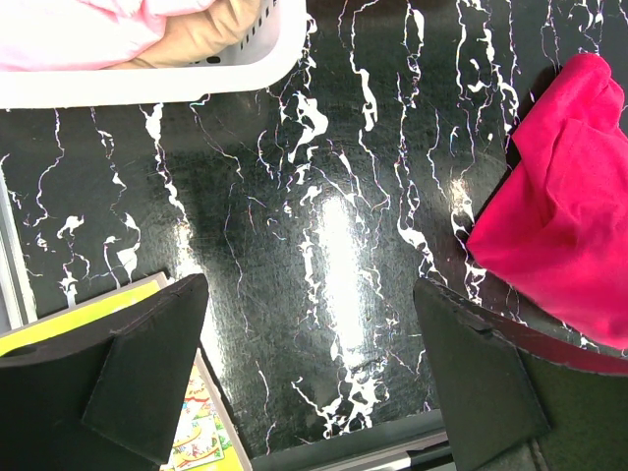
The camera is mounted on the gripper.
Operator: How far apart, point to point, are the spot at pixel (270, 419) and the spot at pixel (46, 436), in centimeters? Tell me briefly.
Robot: Just about 30.8 centimeters.
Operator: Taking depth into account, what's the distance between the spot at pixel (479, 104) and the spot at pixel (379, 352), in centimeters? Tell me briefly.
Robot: ~25.0 centimeters
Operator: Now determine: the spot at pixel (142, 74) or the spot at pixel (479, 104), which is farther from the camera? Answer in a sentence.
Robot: That's the spot at pixel (479, 104).
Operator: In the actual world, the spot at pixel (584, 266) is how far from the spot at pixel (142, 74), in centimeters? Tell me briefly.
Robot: About 39.2 centimeters.
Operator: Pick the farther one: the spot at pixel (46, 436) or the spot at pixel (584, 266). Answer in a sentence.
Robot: It would be the spot at pixel (584, 266).
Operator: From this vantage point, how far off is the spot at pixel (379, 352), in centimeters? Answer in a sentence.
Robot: Its depth is about 35.8 centimeters.
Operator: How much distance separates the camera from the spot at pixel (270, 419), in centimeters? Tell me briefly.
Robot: Depth: 34.1 centimeters.
